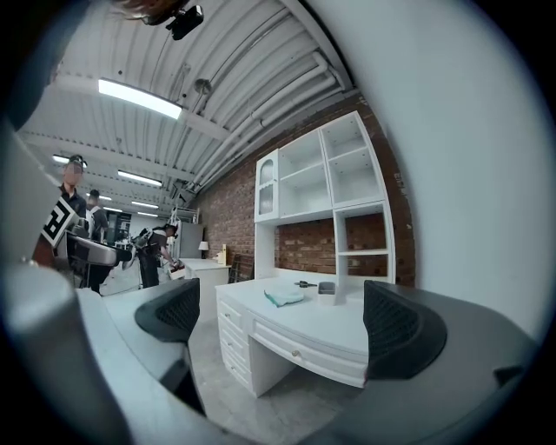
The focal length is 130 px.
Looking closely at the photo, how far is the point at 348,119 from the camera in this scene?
726 millimetres

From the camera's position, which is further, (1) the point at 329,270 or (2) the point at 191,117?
(2) the point at 191,117

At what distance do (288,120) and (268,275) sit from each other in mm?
1844

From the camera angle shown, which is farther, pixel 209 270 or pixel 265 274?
pixel 209 270

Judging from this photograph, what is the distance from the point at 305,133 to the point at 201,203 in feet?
10.825

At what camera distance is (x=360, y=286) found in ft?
2.344

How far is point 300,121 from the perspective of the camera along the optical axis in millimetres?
1438

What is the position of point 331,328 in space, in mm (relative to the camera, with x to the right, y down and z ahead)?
(188, 382, 361)

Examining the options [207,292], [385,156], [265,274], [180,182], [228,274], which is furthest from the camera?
[180,182]

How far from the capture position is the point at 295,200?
1.200 meters

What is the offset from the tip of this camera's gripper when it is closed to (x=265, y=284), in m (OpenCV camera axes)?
(-0.086, 0.442, 0.831)

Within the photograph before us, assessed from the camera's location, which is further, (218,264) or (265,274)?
(218,264)

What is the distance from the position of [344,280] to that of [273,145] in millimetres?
1792

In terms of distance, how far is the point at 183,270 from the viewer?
1.956m

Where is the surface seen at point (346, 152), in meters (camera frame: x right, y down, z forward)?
(0.559, -0.548, 0.932)

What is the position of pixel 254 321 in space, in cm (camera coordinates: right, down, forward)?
(-11.0, 47.6, 52.1)

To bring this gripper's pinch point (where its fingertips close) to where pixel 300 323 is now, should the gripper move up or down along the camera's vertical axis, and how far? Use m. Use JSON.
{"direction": "down", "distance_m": 0.341}

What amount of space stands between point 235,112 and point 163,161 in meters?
2.323

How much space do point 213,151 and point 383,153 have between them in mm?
2883

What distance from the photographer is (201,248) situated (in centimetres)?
253.5

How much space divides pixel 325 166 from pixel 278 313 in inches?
34.22

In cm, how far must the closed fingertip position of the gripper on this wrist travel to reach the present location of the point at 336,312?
57.0

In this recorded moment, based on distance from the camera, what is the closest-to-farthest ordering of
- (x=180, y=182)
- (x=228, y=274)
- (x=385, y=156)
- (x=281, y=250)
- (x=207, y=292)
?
(x=385, y=156), (x=281, y=250), (x=207, y=292), (x=228, y=274), (x=180, y=182)

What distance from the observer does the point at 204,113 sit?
1.530 metres

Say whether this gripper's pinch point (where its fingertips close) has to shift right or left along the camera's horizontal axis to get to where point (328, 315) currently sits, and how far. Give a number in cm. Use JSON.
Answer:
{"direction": "right", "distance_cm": 22.2}

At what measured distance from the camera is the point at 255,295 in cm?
72.4

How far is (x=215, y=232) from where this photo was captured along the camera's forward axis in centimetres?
248.8
